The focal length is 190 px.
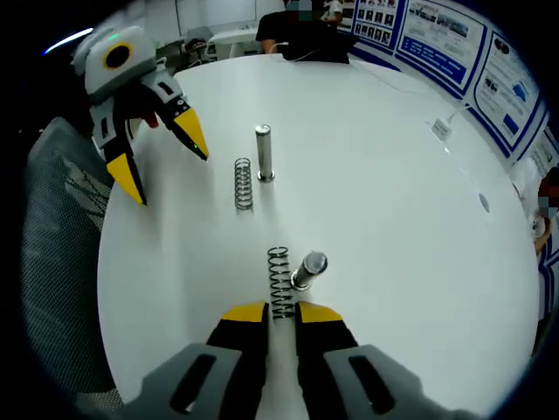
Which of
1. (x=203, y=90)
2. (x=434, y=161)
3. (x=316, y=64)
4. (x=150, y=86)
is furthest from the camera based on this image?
(x=316, y=64)

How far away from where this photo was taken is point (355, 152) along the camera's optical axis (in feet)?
0.656

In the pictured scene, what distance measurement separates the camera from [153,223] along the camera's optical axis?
0.149 m

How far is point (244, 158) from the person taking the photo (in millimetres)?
188

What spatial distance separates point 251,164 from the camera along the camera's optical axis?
0.604ft

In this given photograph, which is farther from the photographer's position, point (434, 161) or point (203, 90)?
point (203, 90)

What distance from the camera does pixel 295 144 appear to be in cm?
20.1

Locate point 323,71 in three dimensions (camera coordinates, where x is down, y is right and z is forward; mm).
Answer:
(-372, 106, 359)

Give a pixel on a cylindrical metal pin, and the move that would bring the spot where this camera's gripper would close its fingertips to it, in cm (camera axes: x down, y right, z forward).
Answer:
(307, 269), offset (-3.8, 0.7, -4.6)

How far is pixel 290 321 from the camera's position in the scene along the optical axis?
11.6cm

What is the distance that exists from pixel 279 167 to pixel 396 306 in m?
0.171

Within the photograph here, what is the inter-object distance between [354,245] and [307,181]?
7.5 cm

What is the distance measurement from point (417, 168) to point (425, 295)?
166mm

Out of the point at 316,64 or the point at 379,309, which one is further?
the point at 316,64

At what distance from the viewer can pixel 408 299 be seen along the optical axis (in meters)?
0.121

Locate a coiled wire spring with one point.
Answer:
(278, 274)

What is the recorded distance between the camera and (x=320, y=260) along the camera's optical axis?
81mm

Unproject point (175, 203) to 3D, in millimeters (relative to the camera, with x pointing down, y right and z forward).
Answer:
(-13, -105, 160)

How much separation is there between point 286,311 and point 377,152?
0.209m
